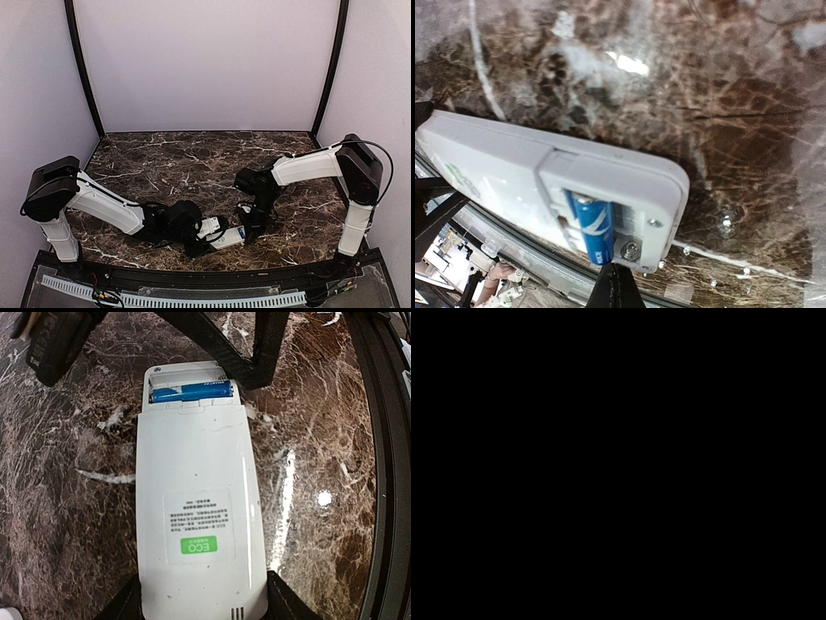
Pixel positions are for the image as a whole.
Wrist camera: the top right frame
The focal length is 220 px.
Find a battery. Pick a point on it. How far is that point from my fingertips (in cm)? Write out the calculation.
Where the fingertips would meet: at (615, 265), depth ≈ 9.4 cm
Battery: at (593, 227), depth ≈ 5.9 cm
Ahead = object depth − fingertip depth = 5.9 − 9.4 = -3.5 cm
Right of the fingertips ≈ -0.6 cm
Down from the fingertips ≈ -3.2 cm
Straight-line distance = √(ahead² + right² + down²) = √((-3.5)² + (-0.6)² + (-3.2)²) = 4.8 cm
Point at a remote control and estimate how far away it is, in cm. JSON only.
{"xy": [512, 167], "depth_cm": 5.4}
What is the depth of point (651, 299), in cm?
18.4
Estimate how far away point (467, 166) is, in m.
0.070
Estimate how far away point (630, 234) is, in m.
0.071
